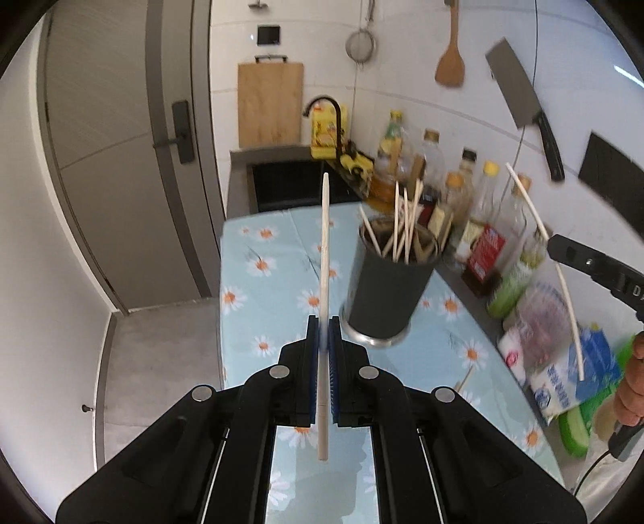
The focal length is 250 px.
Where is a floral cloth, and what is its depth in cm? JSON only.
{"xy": [269, 252], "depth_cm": 50.4}
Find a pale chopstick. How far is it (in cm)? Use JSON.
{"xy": [325, 413], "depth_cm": 10.7}
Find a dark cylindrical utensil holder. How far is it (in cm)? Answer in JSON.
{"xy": [385, 290], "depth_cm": 28.0}
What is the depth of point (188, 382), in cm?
104.2
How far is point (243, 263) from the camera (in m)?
0.474
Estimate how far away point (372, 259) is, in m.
0.266
